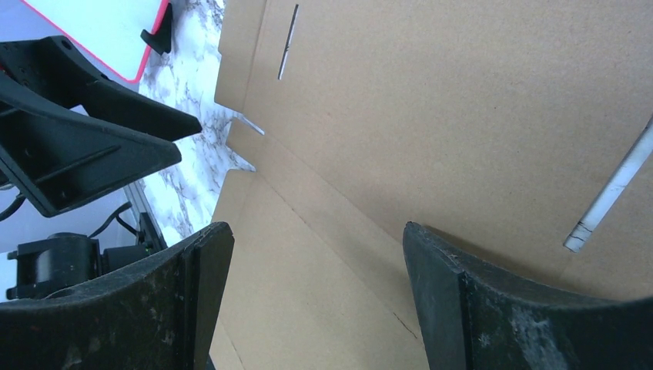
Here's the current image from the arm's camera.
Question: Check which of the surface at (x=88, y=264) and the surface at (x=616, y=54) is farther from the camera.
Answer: surface at (x=88, y=264)

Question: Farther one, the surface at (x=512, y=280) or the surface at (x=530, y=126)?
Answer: surface at (x=530, y=126)

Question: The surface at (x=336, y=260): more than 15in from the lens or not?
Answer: no

